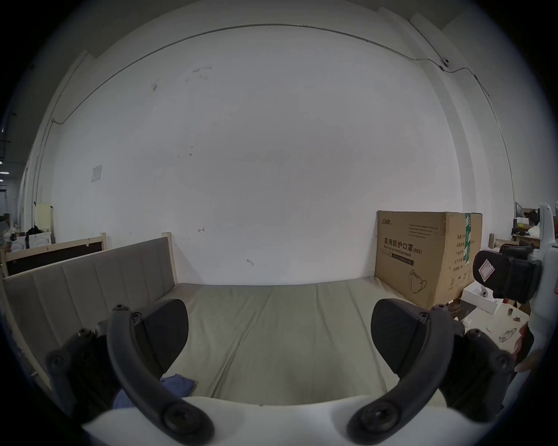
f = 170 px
For this image, determine the depth of pixel (x=240, y=213). Answer in meters. Tell me briefly.
Answer: Its depth is about 1.064 m.
For this image, determine the depth of pixel (x=220, y=107). Answer in meters. Tell me briefly.
Answer: Its depth is about 1.004 m.
For this image, determine the depth of pixel (x=309, y=102). Answer in meters. Tell me briefly.
Answer: Its depth is about 1.014 m.
For this image, determine the depth of pixel (x=422, y=261). Answer in meters. Tell me briefly.
Answer: Its depth is about 0.637 m.
